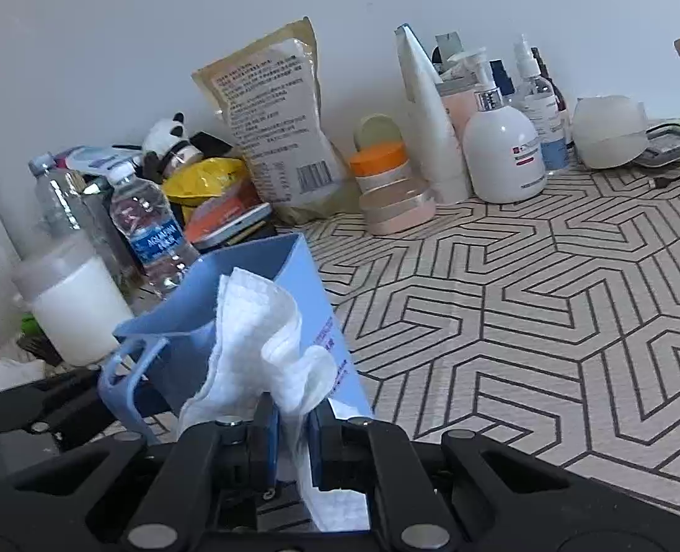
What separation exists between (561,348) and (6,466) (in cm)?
23.6

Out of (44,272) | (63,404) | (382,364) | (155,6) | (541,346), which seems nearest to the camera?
(63,404)

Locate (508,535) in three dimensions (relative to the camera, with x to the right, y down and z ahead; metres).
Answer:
(0.025, 0.035, 0.055)

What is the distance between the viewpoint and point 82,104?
24.53 inches

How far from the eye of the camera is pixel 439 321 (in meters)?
0.262

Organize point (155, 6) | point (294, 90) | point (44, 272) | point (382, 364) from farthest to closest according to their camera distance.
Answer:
point (155, 6), point (294, 90), point (44, 272), point (382, 364)

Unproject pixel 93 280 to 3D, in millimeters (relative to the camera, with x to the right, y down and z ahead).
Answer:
(-212, 2, 366)

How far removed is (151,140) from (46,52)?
12.74 inches

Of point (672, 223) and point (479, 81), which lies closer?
point (672, 223)

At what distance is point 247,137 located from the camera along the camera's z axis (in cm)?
47.4

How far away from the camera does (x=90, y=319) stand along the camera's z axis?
36.3cm

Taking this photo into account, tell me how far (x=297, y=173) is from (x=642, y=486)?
1.321ft

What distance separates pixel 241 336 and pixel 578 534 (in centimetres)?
9.6

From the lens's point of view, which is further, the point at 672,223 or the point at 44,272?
the point at 44,272

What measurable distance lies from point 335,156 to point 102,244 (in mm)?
259

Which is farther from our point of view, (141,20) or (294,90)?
(141,20)

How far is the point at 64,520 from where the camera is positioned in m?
0.051

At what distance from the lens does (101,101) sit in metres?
0.612

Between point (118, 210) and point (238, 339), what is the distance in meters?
0.342

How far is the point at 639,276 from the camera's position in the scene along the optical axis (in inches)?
8.98

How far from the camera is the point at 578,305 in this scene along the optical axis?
0.750 ft

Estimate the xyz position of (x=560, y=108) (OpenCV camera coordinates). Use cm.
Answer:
(22.5, -17.0, 41.3)

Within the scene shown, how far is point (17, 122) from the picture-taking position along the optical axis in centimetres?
67.7
